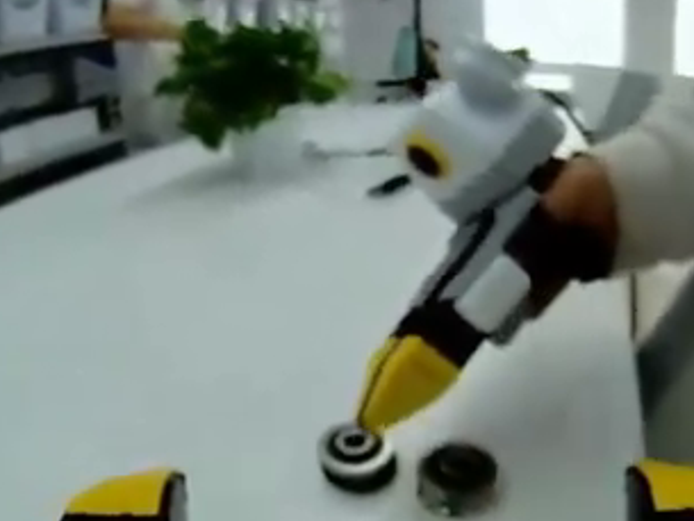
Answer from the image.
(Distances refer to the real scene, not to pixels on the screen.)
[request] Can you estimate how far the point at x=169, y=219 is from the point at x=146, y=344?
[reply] 14.3 inches
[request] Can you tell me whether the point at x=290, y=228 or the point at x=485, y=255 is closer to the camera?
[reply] The point at x=485, y=255
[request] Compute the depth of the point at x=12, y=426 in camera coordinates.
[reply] 11.4 inches
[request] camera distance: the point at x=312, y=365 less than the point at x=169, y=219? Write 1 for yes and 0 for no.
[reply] 1
